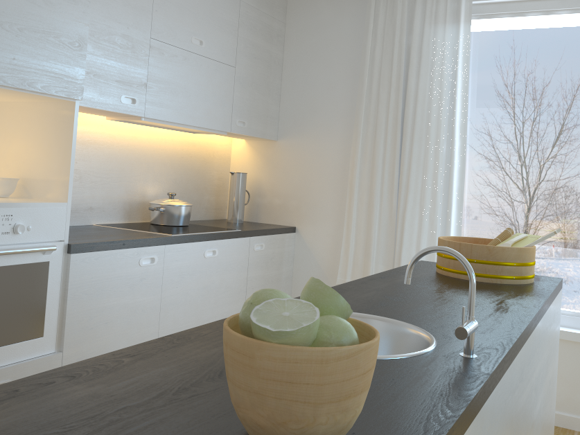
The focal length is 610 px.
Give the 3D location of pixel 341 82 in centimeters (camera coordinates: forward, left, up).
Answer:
(414, -36, 93)

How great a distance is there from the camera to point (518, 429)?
157 centimetres

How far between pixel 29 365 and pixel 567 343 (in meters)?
2.80

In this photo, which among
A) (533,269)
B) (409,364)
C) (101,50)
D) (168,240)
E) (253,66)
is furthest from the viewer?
(253,66)

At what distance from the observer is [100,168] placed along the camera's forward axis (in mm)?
3447

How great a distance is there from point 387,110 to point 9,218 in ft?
7.97

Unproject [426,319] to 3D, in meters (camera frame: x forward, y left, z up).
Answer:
(1.59, -0.35, -0.26)

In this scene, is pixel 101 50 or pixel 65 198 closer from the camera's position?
pixel 65 198

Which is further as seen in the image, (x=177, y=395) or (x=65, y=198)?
(x=65, y=198)

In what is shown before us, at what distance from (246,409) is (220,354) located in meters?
0.41

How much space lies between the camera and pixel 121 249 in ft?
9.29

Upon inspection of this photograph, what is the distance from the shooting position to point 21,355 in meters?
2.44

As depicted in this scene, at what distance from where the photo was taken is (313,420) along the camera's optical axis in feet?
2.44

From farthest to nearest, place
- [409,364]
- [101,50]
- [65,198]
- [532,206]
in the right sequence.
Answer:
[532,206], [101,50], [65,198], [409,364]

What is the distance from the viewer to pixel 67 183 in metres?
2.55

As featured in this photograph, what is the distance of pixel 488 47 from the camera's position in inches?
148

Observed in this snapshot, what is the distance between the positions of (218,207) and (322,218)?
0.80 meters

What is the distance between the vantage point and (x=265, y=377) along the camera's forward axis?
0.74 metres

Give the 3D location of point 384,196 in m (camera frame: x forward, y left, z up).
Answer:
(3.93, -0.61, 0.14)

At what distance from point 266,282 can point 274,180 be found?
2.56 ft

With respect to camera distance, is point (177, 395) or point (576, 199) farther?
point (576, 199)

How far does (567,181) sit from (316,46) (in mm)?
1859

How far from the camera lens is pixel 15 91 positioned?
2281 mm
